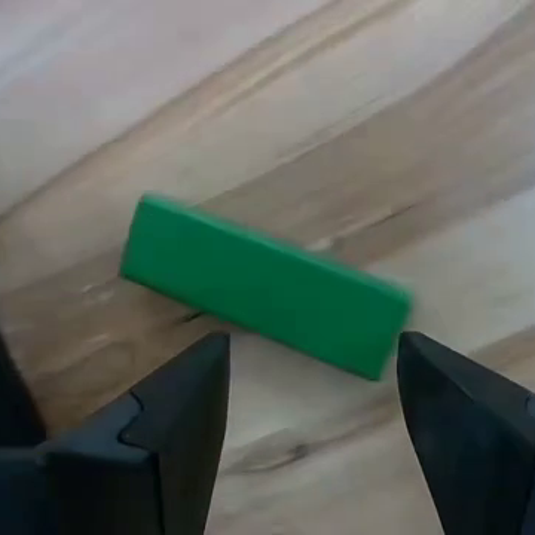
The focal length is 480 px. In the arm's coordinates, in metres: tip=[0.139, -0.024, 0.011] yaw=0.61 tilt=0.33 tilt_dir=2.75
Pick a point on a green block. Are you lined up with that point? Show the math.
Green block: at (265, 287)
Spot straight below the gripper: (325, 342)
Gap right in the image ≈ -0.016 m
Gap up in the image ≈ 0.014 m
Image right, in the arm's axes = (cos(yaw), sin(yaw)) = (cos(0.61), sin(0.61)) = (0.820, 0.573)
Image up, in the arm's axes = (-sin(yaw), cos(yaw)) = (-0.573, 0.820)
Move = gap right × image right + gap up × image up = -0.016 × (0.820, 0.573) + 0.014 × (-0.573, 0.820) = (-0.021, 0.002) m
Goal = tip + move = (0.139, -0.024) + (-0.021, 0.002) = (0.118, -0.022) m
Length of the move = √((-0.021)² + 0.002²) = 0.021 m
Lined up (within 0.02 m)? 0.021 ≥ 0.02, so no
